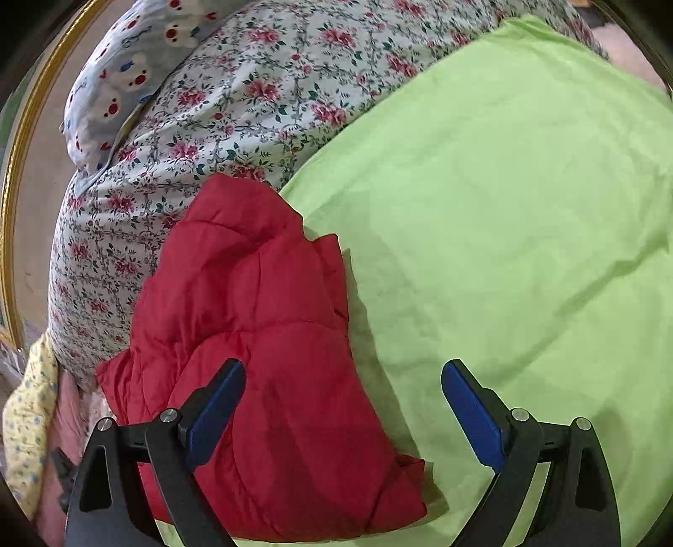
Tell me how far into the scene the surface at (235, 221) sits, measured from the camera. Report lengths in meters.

0.186 m, roughly.

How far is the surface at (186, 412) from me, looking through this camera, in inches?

Maybe 2.7 in.

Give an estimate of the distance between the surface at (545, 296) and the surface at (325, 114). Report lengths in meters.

That's roughly 0.353 m.

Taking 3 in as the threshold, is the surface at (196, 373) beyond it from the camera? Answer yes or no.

yes

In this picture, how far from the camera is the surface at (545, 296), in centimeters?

The surface at (545, 296) sits about 10.5 cm away.

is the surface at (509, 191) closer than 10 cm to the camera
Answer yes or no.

no

